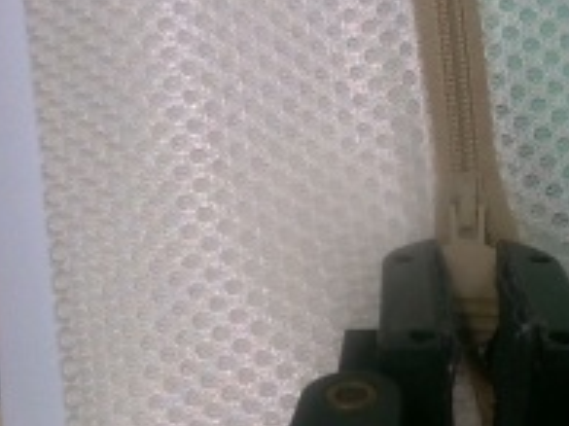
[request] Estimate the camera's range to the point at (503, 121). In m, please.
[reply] 0.105 meters
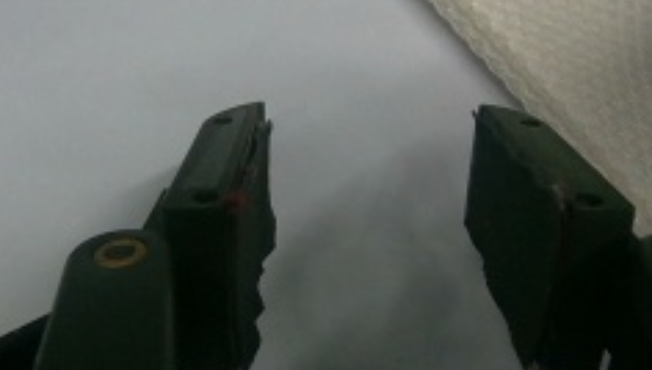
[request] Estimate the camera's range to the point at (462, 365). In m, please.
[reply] 0.115 meters
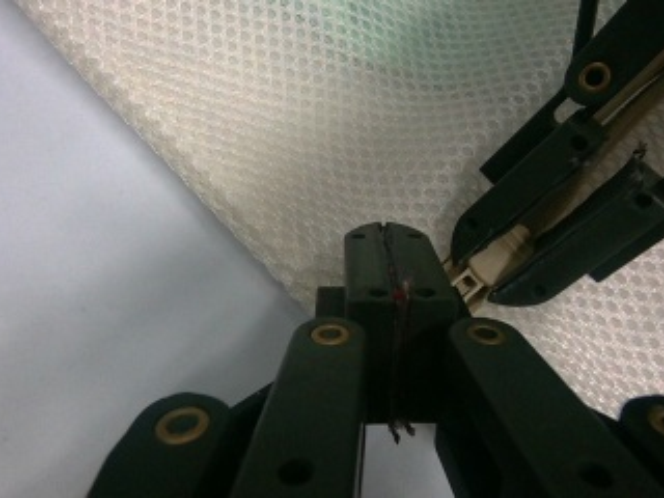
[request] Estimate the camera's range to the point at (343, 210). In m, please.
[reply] 0.123 meters
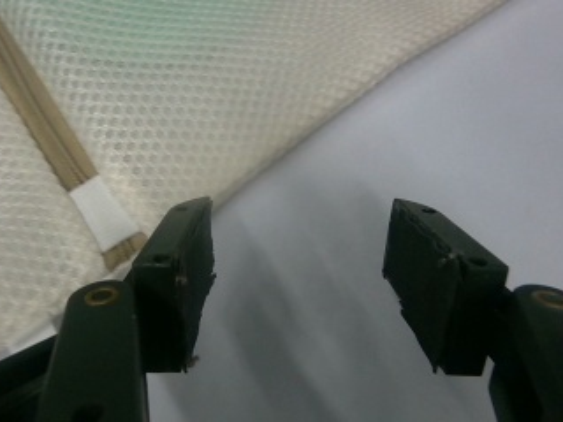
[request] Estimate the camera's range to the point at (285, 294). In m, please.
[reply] 0.125 meters
